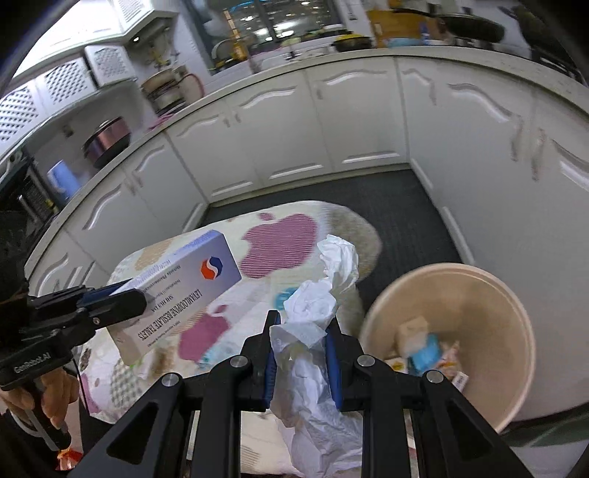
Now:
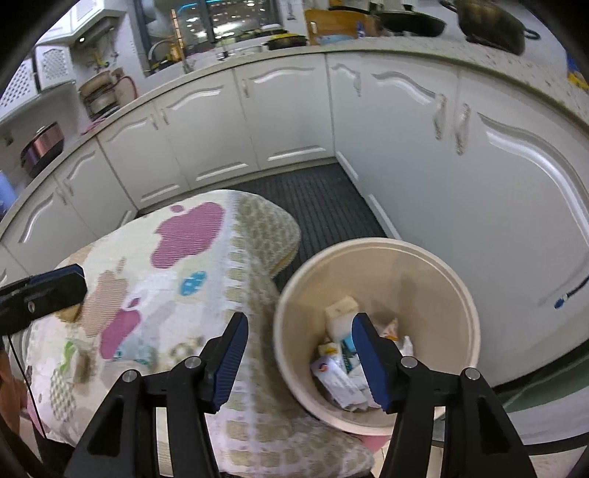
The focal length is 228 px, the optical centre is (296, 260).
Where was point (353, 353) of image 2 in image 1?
[417, 370]
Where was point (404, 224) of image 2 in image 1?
[477, 243]
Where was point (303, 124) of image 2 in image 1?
[377, 128]
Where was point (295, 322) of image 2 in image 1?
[374, 338]
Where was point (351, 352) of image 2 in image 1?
[416, 369]
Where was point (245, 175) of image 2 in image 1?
[319, 176]
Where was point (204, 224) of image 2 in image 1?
[297, 237]
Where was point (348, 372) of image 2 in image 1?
hidden
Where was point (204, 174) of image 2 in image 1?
[277, 173]
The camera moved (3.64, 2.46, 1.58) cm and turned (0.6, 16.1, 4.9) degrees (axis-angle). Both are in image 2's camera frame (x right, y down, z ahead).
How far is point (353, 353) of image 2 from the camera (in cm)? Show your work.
Same point in image 1: (417, 370)
Lens distortion: too large to triangulate
Depth ≈ 41.4 cm
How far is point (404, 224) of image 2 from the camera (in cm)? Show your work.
Same point in image 1: (477, 243)
Lens distortion: too large to triangulate
Depth ≈ 66.0 cm
